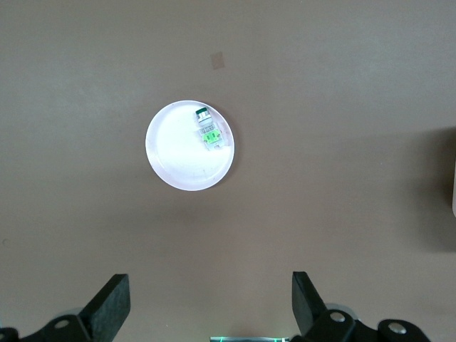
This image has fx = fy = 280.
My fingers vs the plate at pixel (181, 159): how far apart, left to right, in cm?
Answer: Left by 9.4 cm
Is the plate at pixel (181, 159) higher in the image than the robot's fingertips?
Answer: Yes
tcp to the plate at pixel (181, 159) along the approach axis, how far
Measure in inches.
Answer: Roughly 16.8 in
